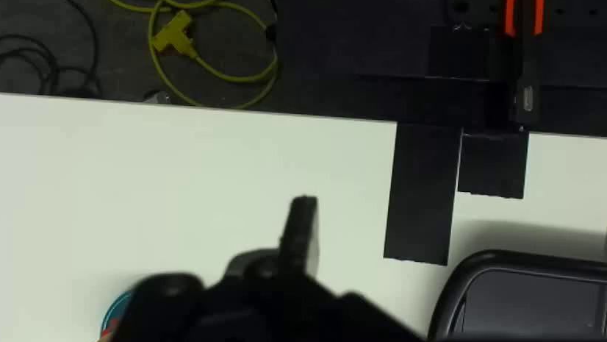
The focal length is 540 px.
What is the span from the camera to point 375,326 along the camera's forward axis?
0.297 feet

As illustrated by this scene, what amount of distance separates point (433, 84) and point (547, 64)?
0.347ft

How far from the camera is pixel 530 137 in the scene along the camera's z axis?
15.53 inches

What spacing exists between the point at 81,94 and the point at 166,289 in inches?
57.71

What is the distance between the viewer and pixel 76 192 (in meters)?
0.47

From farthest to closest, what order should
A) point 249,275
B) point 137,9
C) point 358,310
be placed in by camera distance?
point 137,9
point 249,275
point 358,310

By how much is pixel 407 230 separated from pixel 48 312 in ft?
1.01

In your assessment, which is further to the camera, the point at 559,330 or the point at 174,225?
the point at 174,225

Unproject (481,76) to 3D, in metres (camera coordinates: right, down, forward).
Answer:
(0.147, -0.077, 0.429)

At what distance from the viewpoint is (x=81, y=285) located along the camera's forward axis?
0.47 metres

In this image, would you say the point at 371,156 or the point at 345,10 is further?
the point at 345,10

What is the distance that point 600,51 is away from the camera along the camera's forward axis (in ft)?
1.33

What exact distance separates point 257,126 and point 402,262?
6.21 inches

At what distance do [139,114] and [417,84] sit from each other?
0.26 meters

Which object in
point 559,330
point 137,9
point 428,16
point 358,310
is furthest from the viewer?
point 137,9

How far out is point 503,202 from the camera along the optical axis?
403mm

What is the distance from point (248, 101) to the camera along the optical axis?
1.35m

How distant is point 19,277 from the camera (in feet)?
1.59

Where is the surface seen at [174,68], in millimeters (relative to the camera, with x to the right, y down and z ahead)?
(-321, -258, 1385)

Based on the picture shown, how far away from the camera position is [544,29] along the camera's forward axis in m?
0.41

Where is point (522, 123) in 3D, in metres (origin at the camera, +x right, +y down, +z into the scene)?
(0.164, -0.035, 0.390)

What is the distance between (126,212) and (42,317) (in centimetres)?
11.7
